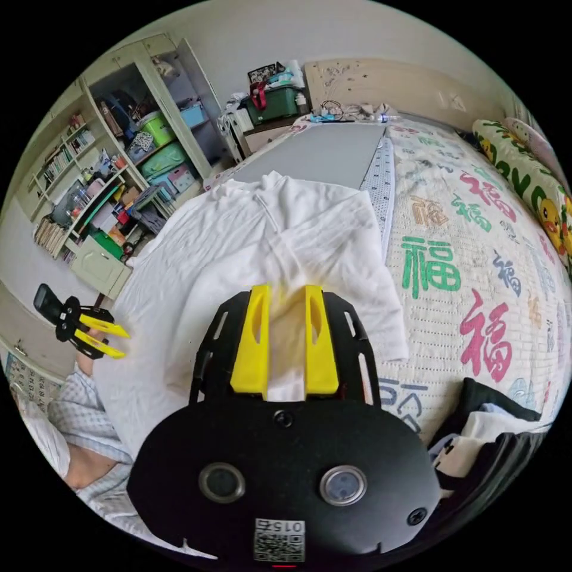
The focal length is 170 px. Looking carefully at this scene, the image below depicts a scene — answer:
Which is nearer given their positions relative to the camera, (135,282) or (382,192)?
(382,192)

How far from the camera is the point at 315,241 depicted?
0.28 m

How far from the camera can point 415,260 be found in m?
0.23

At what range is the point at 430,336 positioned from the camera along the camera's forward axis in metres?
0.17

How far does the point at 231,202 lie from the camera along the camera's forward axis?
1.428ft

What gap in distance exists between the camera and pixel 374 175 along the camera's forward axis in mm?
363

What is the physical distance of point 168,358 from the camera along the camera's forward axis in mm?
246

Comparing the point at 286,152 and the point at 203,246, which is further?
the point at 286,152

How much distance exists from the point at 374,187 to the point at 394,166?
0.20 metres

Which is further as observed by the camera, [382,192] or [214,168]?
[214,168]

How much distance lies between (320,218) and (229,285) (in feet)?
0.69

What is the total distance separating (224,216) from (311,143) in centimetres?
61.2

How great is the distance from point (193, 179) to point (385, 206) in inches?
116.91

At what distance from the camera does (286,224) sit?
1.039ft

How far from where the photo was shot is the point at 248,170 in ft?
1.95

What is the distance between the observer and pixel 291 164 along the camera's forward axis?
51.4 cm

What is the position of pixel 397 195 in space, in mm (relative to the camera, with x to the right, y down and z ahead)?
(260, -224, 311)

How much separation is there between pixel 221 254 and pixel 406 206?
16.32 inches

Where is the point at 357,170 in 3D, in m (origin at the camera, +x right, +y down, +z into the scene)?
(0.204, -0.348, 0.393)

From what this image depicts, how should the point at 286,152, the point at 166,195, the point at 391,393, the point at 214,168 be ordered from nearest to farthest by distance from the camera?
the point at 391,393
the point at 286,152
the point at 166,195
the point at 214,168

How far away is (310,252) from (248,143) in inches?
82.06

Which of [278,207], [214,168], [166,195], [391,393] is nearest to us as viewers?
[391,393]

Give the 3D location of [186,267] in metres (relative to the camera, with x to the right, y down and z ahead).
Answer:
(-0.232, -0.053, 0.348)
